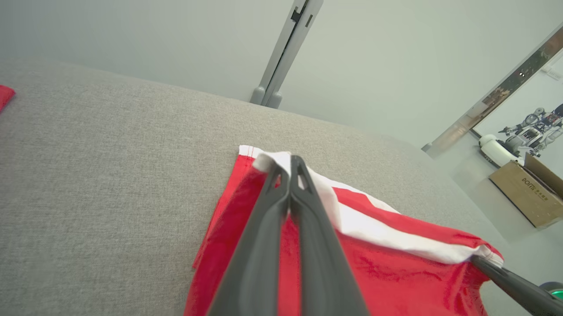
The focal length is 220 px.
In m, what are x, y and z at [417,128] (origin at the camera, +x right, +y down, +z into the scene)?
(0.712, -0.121, 1.119)

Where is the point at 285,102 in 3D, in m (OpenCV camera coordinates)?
(0.014, -0.188, 0.819)

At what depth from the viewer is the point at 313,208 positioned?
7.6 centimetres

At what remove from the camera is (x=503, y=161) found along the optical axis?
254.8cm

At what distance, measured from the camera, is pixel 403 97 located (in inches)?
37.05

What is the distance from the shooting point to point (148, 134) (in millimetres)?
235

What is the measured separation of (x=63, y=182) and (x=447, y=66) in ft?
3.842

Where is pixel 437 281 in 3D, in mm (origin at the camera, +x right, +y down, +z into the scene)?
(169, 141, 224)

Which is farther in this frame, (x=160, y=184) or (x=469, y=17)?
(x=469, y=17)

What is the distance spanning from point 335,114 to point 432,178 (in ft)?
1.620

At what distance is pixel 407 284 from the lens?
0.212m

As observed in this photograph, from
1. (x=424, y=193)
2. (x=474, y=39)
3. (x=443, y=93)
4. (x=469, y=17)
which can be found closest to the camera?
(x=424, y=193)

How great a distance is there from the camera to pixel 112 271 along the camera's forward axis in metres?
0.142

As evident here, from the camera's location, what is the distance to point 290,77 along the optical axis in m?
0.748

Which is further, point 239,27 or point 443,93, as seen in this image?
point 443,93

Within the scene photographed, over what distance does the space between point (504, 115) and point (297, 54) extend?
4.455m

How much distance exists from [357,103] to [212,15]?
634mm

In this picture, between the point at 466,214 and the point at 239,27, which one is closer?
the point at 466,214

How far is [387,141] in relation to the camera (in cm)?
56.0

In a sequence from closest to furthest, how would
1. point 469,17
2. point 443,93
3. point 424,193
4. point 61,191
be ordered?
point 61,191 → point 424,193 → point 469,17 → point 443,93

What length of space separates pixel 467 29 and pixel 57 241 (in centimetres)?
116.5

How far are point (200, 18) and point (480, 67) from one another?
3.746ft

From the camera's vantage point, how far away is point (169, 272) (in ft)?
0.512
